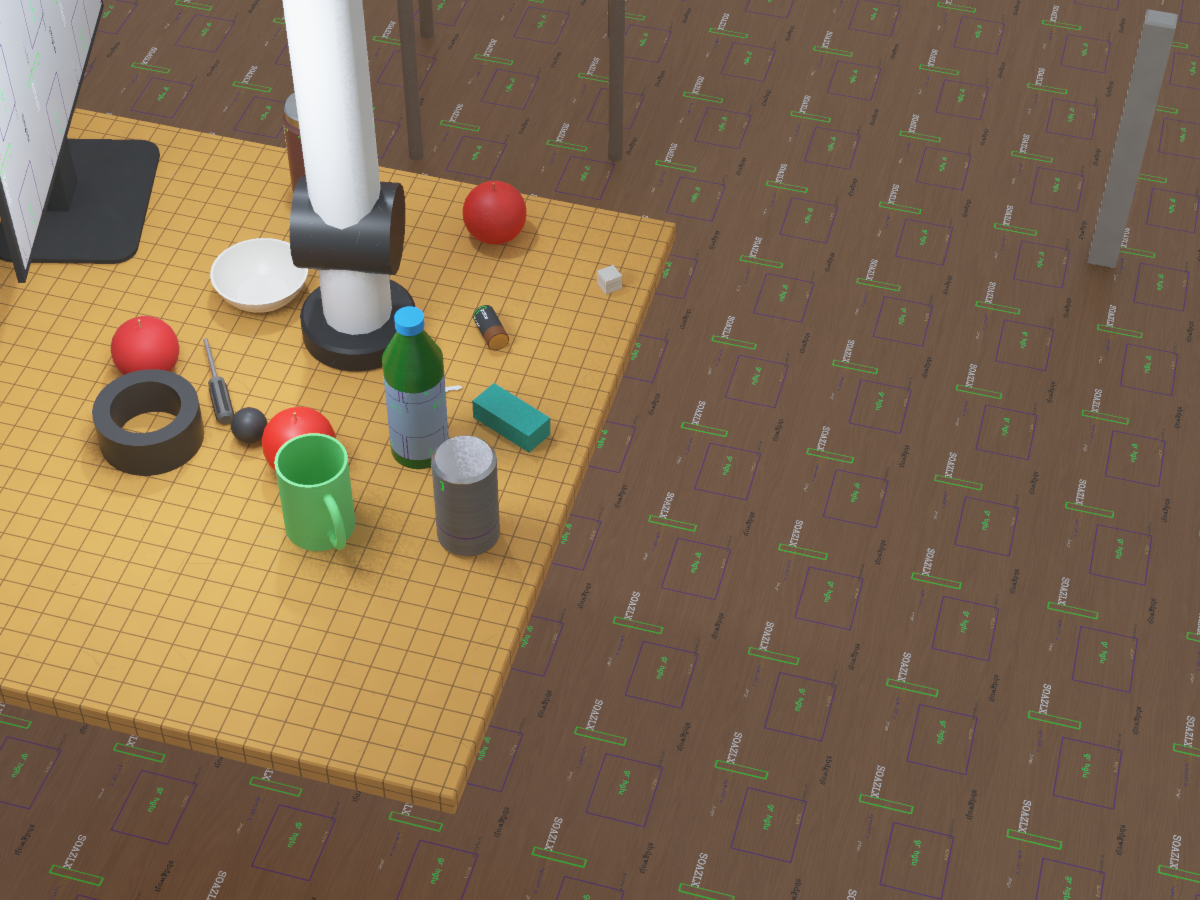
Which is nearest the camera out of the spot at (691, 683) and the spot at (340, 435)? The spot at (340, 435), I think.
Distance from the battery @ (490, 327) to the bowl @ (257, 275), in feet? 1.0ft or so.
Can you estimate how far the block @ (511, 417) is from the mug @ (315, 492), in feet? Roughly 0.9ft in a straight line.
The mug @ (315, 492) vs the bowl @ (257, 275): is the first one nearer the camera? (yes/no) yes
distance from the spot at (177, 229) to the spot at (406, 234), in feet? Straight line: 0.9ft.
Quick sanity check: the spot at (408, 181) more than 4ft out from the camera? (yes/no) yes
